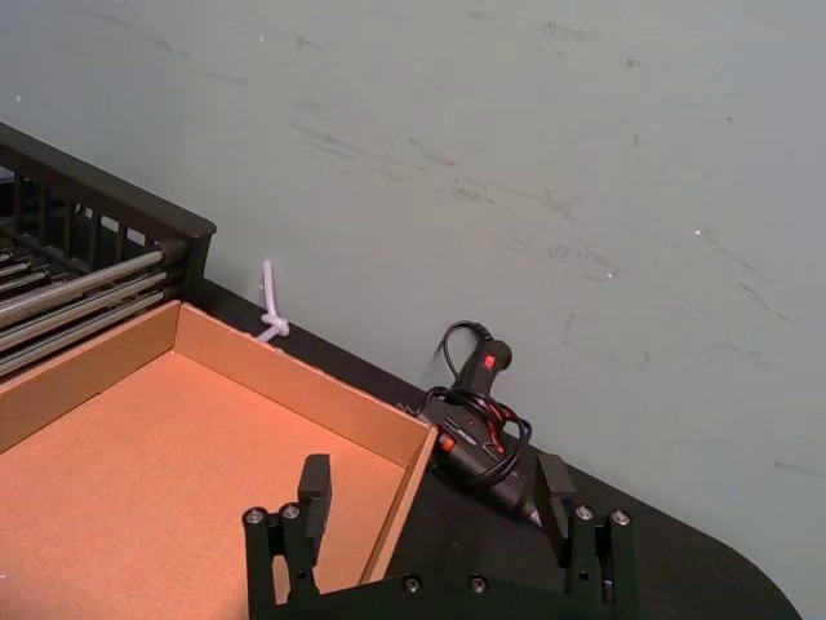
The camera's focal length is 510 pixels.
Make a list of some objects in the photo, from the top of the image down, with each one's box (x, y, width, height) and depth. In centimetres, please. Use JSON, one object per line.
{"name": "black metal roller rack", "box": [0, 123, 216, 258], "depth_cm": 39.1}
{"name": "cardboard box", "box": [0, 302, 434, 318], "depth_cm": 27.6}

